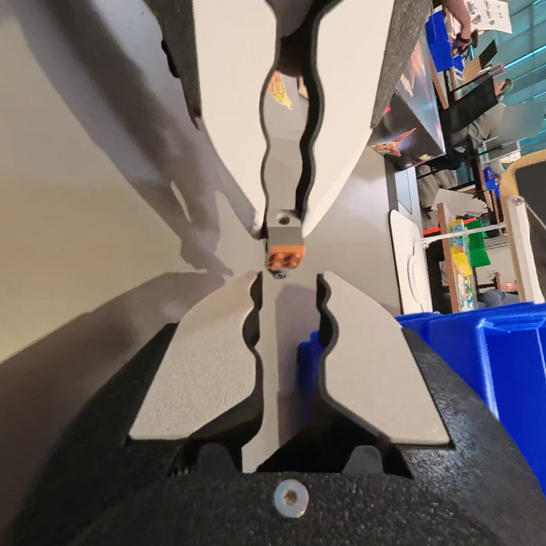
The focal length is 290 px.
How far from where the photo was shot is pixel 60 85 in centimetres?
14.7

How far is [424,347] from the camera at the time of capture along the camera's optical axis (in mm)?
84

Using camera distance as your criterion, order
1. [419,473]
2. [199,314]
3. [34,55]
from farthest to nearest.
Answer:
1. [34,55]
2. [199,314]
3. [419,473]

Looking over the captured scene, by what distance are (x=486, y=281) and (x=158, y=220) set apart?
4.702 meters

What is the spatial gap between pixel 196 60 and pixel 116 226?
0.274 ft

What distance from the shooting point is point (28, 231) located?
0.125 meters

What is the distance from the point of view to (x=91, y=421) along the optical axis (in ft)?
0.213

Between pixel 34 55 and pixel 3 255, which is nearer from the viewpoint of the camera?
pixel 3 255

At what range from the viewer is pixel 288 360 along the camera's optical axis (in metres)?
0.221

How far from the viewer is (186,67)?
0.106 meters

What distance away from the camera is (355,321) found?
0.309 feet

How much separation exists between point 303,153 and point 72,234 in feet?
0.351

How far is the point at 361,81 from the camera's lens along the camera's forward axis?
4.51 inches

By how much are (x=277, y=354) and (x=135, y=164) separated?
0.149 m

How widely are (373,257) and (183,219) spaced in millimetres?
276

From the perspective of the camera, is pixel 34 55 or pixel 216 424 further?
pixel 34 55

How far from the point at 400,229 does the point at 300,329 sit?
327mm

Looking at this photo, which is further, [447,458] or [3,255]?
[3,255]

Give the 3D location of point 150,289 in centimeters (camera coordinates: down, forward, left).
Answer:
(1.0, 15.6, 6.2)

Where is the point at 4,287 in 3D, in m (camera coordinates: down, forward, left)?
(0.007, 0.116, 0.099)

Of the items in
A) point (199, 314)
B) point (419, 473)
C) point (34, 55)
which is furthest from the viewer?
point (34, 55)

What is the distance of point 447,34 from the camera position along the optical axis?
2.186m

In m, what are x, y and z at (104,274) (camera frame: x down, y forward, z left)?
(0.002, 0.141, 0.077)
